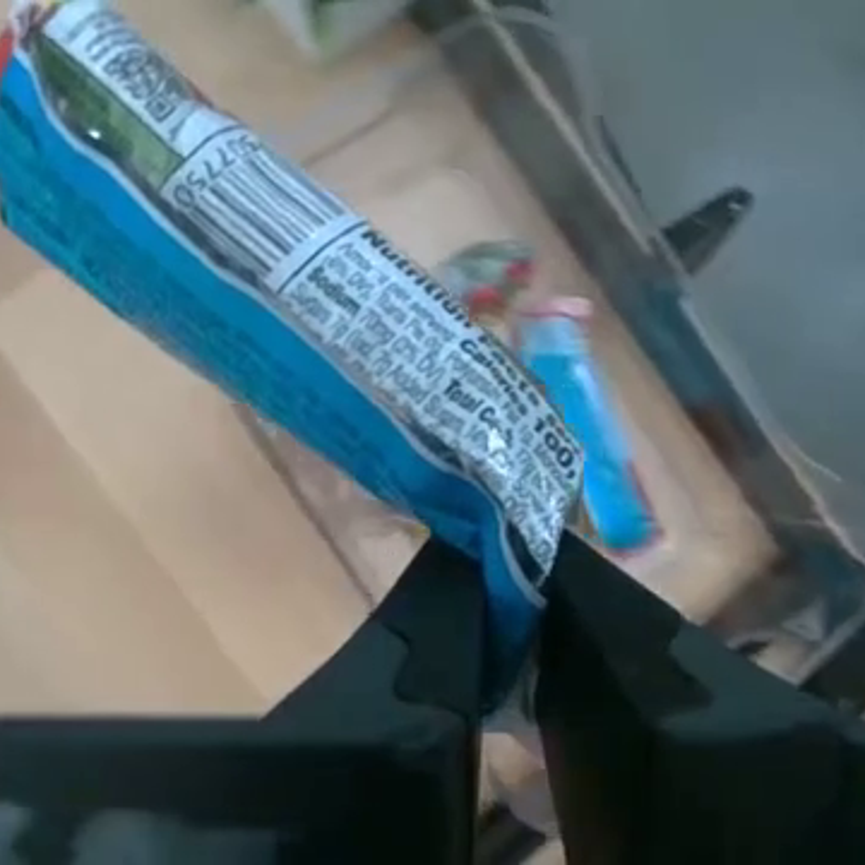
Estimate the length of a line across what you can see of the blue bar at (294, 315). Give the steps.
True size ≈ 2.9 cm
Opposite edges: (222, 387), (378, 234)
Size in pixels = √((378 − 222)² + (387 − 234)²) = 219 px
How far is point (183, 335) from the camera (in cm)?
10.2
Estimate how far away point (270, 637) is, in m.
0.347
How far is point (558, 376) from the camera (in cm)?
35.3
